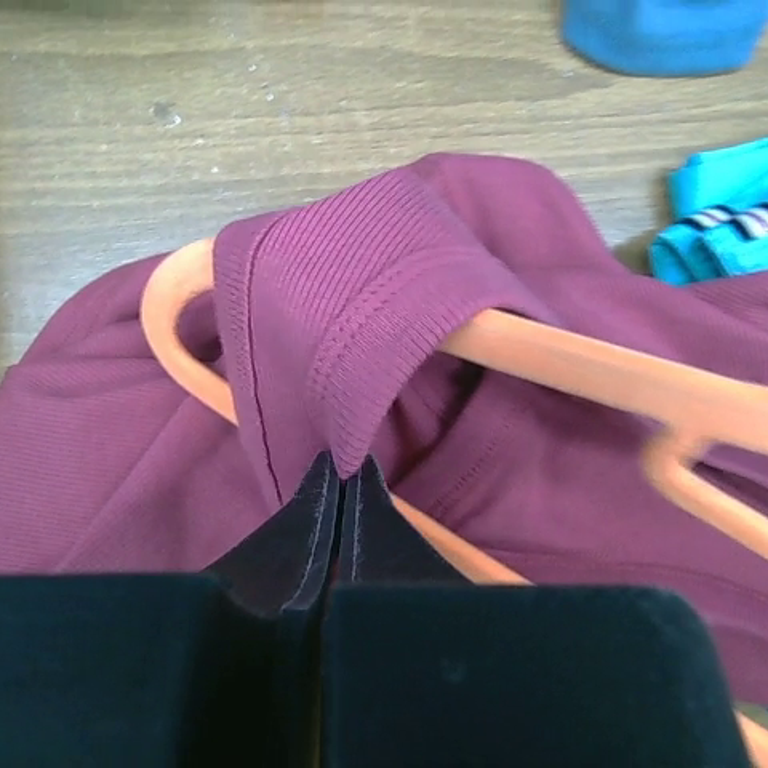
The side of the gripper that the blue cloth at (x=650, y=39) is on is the right.
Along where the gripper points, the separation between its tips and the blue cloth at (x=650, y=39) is 179 mm.
